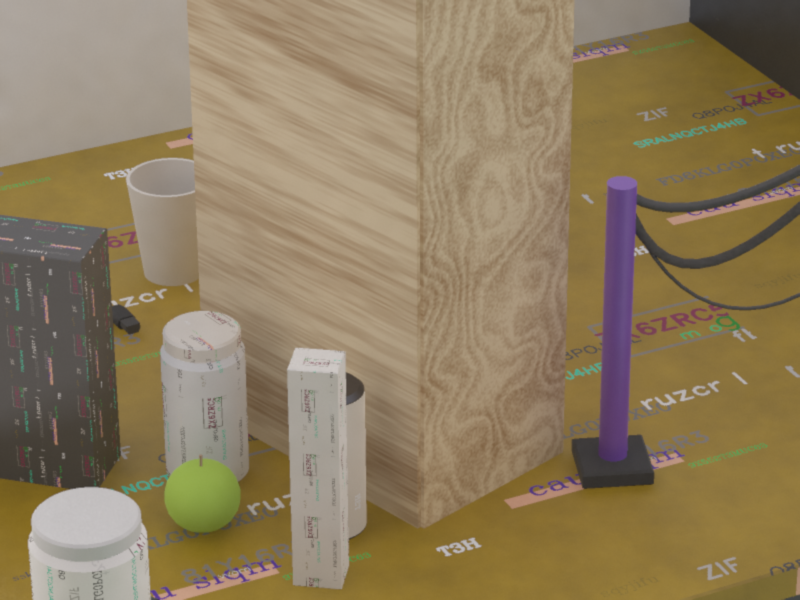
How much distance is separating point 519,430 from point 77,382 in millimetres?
363

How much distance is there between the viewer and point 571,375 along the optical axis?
2.608 metres

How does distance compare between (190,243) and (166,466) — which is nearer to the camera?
(166,466)

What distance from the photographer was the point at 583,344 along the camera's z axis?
2655 millimetres

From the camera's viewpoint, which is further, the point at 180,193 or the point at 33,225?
the point at 180,193

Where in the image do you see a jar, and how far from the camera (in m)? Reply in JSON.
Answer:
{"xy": [204, 391], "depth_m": 2.393}

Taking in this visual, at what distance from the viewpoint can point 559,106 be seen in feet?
7.645

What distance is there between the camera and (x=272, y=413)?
8.170ft

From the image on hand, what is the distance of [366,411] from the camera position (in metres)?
2.393

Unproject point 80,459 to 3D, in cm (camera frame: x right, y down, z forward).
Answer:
(-26.1, 13.0, 243.4)

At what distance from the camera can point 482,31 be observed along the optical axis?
2232 millimetres

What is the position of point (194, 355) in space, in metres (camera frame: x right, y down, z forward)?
(-0.164, 0.044, 2.380)

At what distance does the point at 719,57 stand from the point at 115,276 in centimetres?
77.5

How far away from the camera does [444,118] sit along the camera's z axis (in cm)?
223.7

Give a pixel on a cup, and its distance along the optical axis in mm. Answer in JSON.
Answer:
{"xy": [165, 219], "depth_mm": 2709}

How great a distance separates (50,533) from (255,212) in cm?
39.4

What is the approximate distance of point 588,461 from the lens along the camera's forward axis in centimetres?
245.7

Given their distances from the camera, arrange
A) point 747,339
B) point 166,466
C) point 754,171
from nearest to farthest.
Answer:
point 166,466
point 747,339
point 754,171

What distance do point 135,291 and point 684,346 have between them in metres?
0.509
